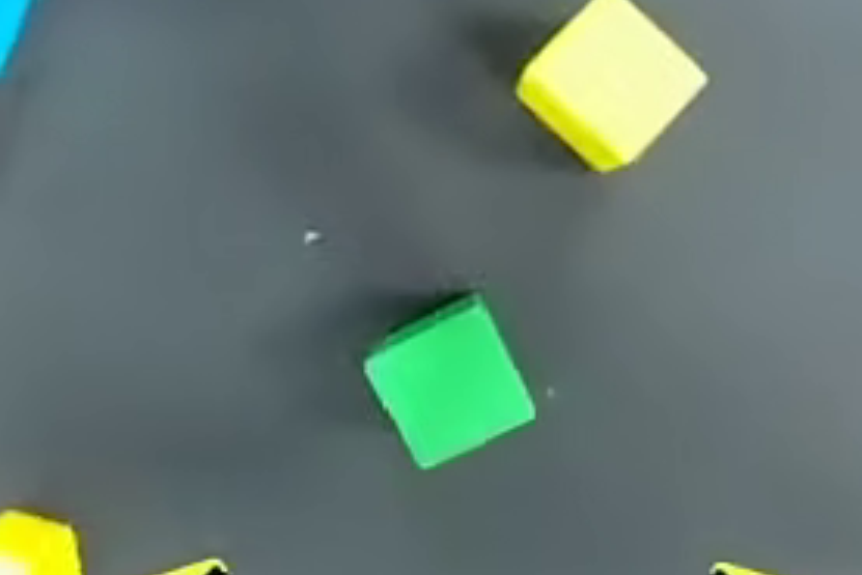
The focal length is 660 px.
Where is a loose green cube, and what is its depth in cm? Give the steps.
Pixel: (452, 377)
Edges: (387, 414), (509, 353)
Span in the image = √((509 − 387)² + (414 − 353)²) = 136 px
Physical span ≈ 3.1 cm
Distance from the camera = focal length × physical span ÷ span in the image = 660 × 3.1 ÷ 136 = 15.0 cm
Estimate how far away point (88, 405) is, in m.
0.180
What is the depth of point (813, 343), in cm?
17.6
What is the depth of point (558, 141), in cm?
16.6
